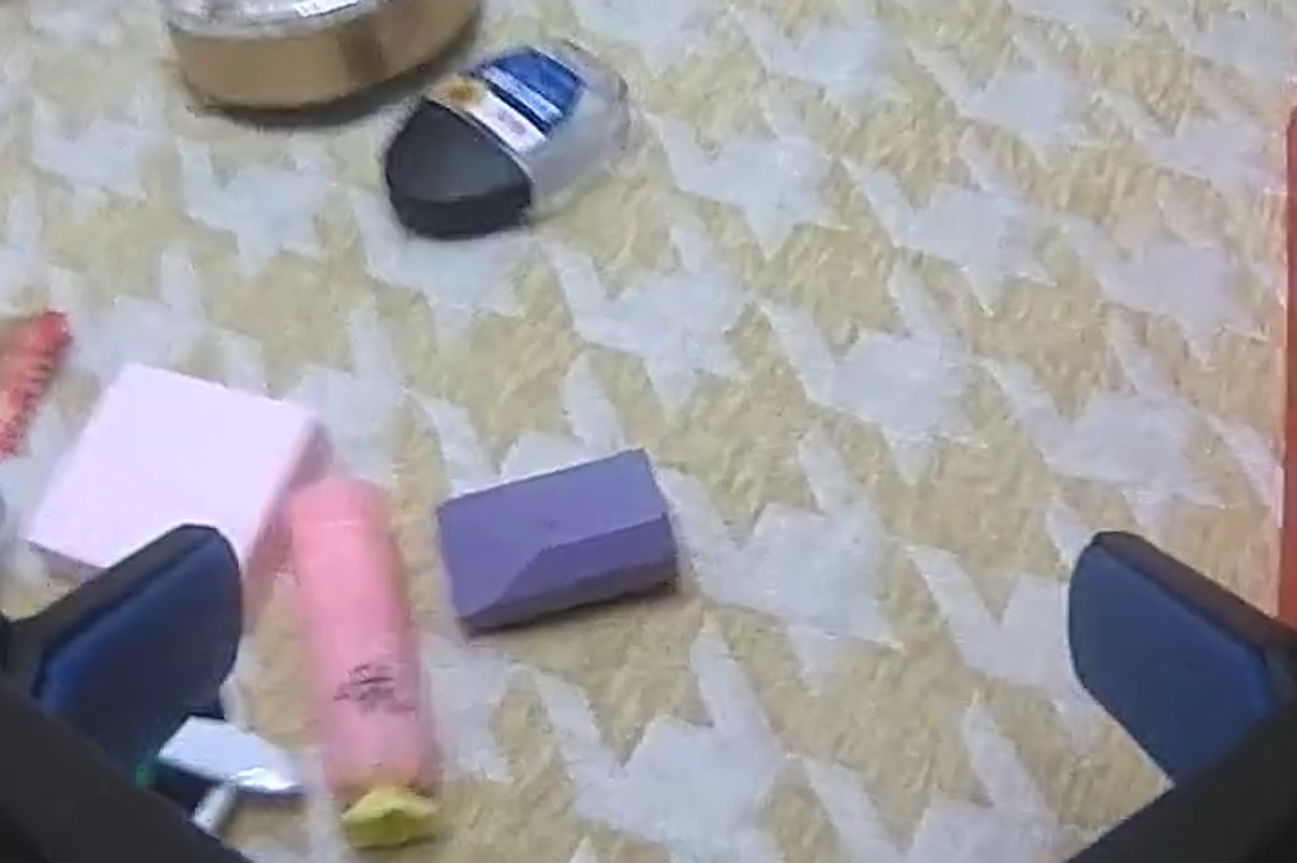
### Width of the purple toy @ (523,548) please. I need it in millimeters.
22 millimeters

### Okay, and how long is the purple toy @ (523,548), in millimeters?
37 millimeters

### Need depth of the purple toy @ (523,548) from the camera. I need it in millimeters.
209 millimeters

